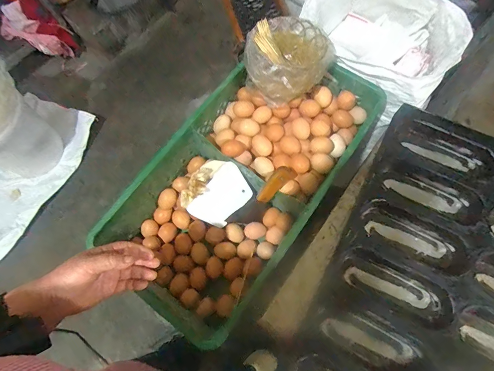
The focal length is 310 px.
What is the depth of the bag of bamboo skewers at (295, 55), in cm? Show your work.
Opposite edges: (243, 60), (334, 60)
Real size: about 20.3 cm
Size in pixels = 334 - 243 = 91 px
Depth = focal length * real size / size in pixels = 310 * 20.3 / 91 = 69.2 cm
